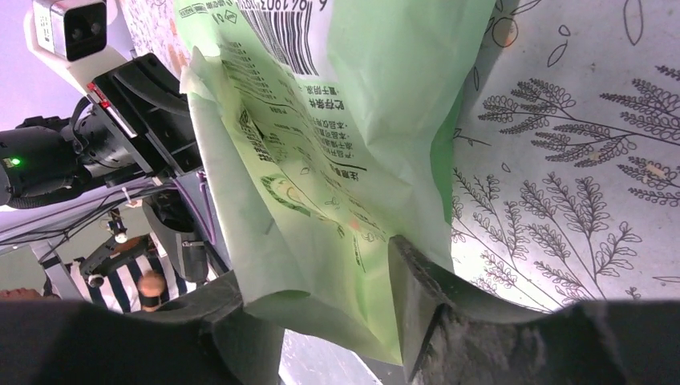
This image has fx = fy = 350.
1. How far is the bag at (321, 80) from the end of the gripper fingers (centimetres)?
6.6 centimeters.
